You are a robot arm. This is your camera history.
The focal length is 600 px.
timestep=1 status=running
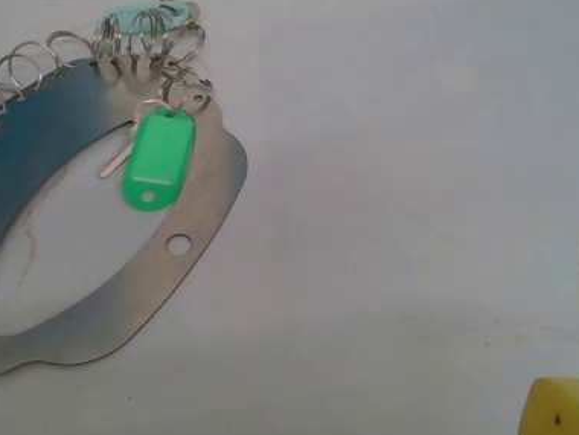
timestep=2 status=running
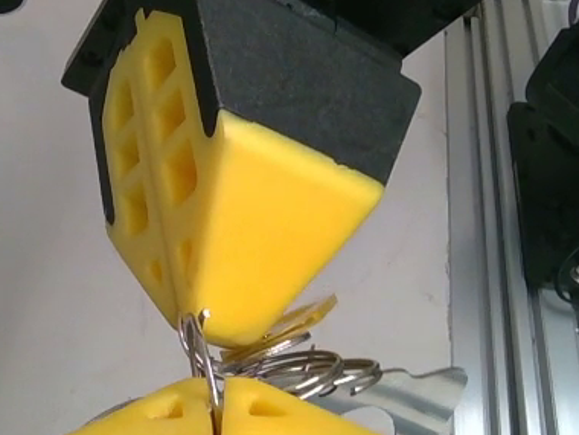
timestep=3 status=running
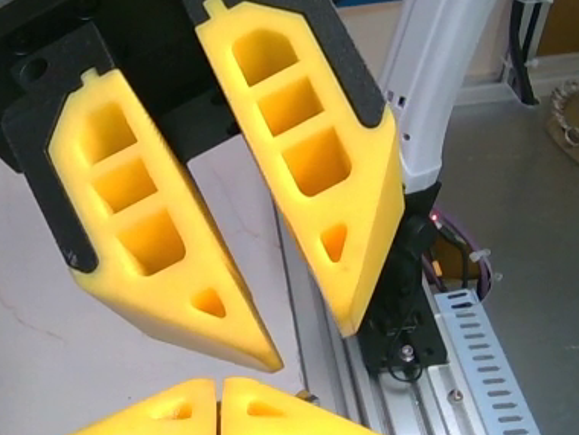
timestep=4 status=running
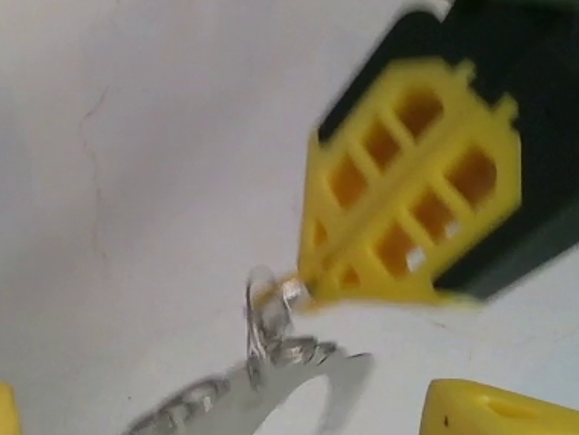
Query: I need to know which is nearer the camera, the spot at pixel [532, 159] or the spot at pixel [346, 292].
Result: spot at pixel [532, 159]
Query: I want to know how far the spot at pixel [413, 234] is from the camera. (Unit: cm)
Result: 13.2
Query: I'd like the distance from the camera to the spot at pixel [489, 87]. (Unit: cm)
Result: 12.0
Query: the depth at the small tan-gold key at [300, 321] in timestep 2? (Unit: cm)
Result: 11.5
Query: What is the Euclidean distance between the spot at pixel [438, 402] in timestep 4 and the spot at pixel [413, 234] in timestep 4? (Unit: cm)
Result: 4.6
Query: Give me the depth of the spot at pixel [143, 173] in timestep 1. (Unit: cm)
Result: 21.6
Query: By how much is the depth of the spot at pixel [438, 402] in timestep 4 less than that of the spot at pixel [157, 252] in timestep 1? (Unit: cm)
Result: 10.7
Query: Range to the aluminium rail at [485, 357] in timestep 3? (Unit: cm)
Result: 54.7
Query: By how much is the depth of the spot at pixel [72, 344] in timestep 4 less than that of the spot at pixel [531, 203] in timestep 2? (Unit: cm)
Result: 11.3
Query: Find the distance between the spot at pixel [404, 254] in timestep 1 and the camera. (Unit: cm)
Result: 20.0
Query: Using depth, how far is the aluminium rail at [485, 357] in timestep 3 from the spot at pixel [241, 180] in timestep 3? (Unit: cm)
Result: 31.9
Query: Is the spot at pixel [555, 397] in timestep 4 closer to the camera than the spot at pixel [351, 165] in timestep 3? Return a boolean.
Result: false
